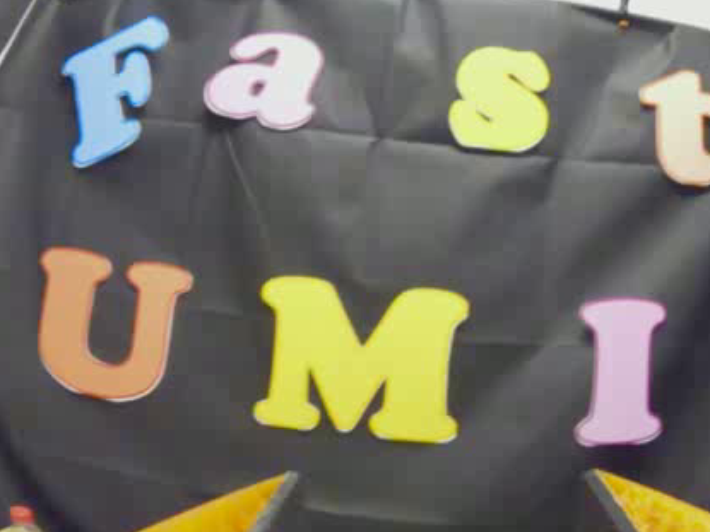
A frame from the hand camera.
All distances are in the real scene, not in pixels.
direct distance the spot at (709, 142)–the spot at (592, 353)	54.6 cm
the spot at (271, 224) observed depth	99.8 cm
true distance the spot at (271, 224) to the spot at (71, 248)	43.6 cm
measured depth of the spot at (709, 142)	90.9 cm
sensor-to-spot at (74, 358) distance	96.8 cm
